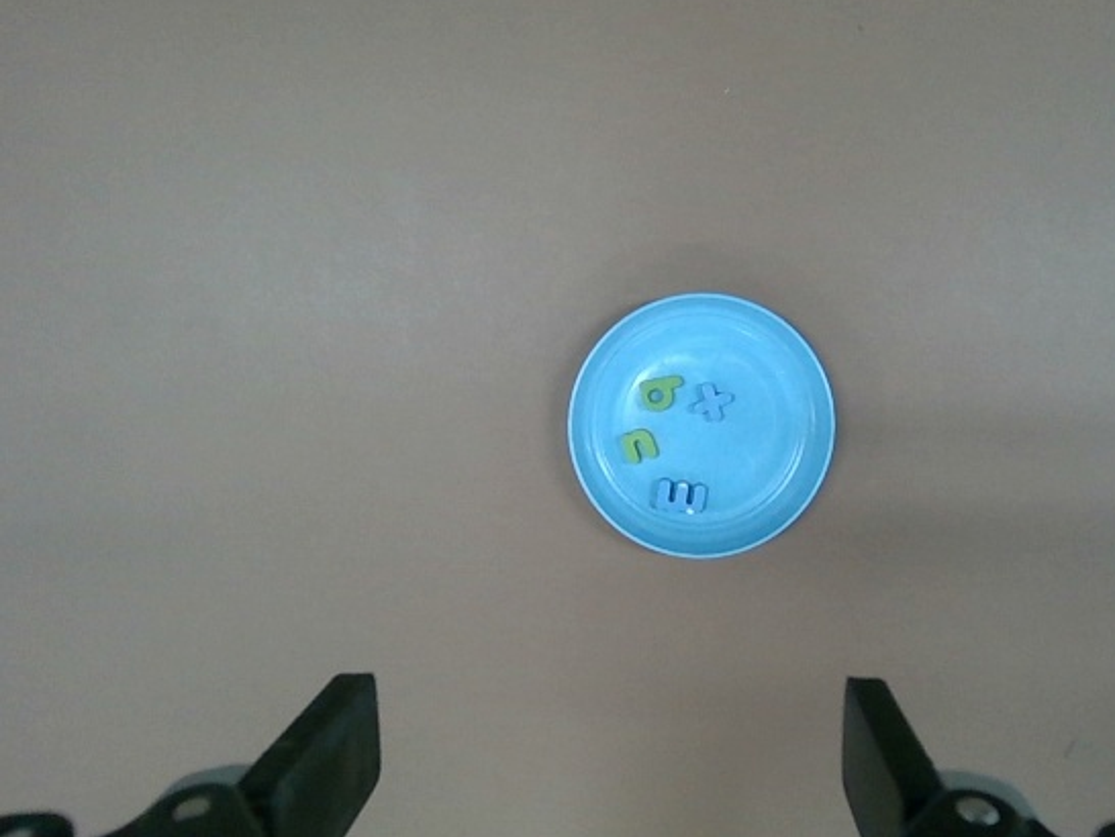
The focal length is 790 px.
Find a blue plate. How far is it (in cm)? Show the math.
Location: (701, 419)
Endpoints: (568, 425), (834, 425)
Size in the image = 834 - 568 = 266 px
Actual size ≈ 19.9 cm
Depth = focal length · actual size / size in the image = 790 · 19.9 / 266 = 59.1 cm
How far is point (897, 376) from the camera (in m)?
0.620
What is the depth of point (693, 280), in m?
0.608
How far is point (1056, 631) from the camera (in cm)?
64.4
